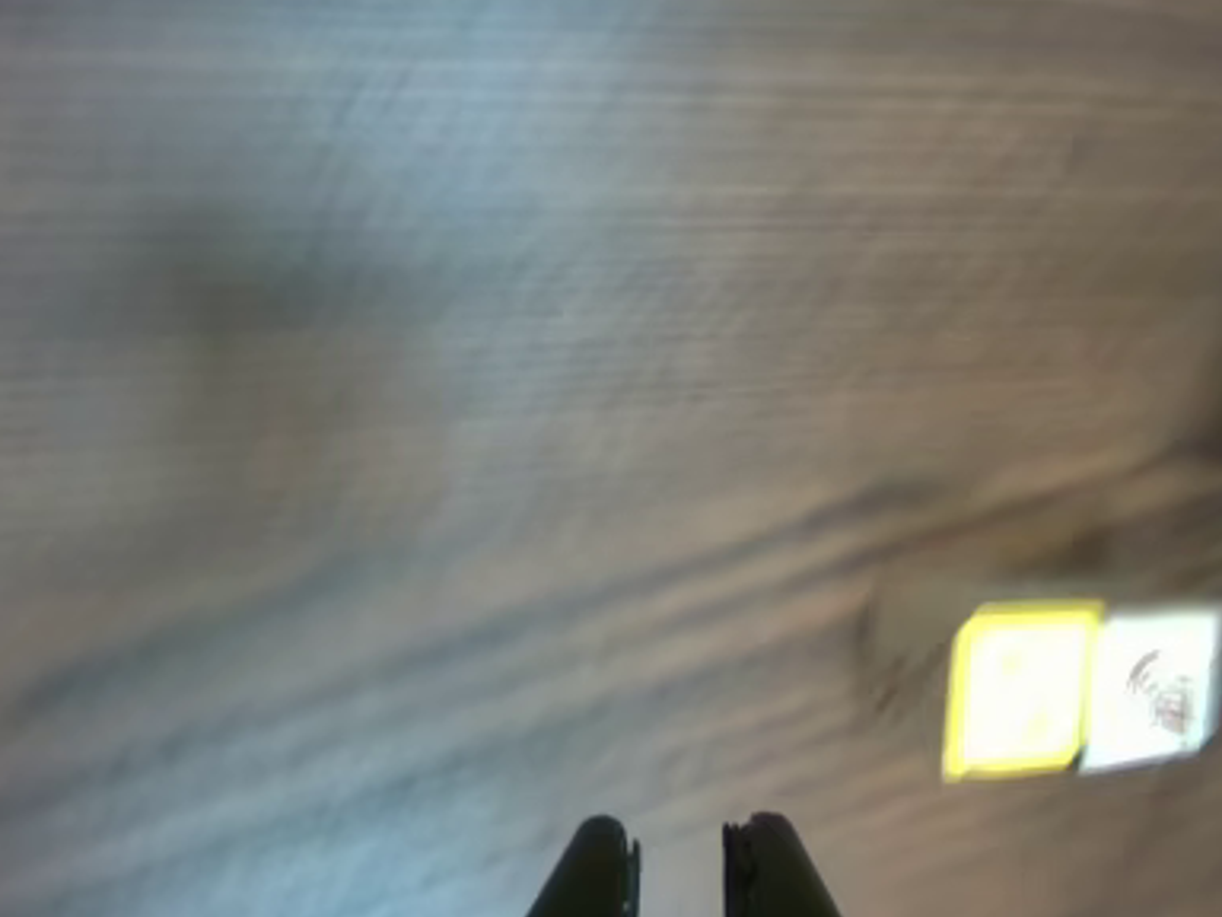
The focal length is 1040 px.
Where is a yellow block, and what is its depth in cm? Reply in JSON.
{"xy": [1023, 641], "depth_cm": 18.7}
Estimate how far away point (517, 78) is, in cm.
17.1
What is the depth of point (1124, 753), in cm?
19.8
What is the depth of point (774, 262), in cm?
19.1
